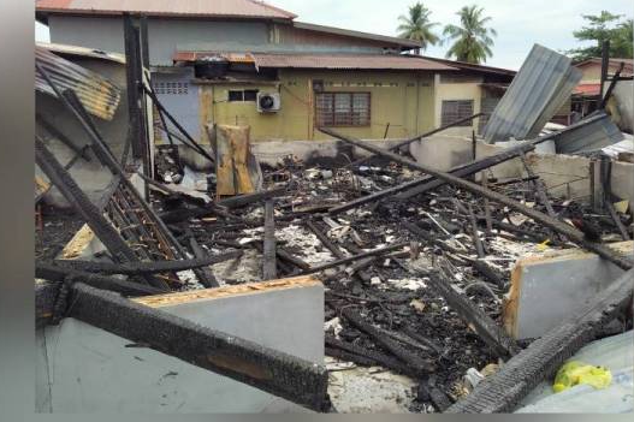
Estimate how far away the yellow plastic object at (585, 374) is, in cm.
260.9
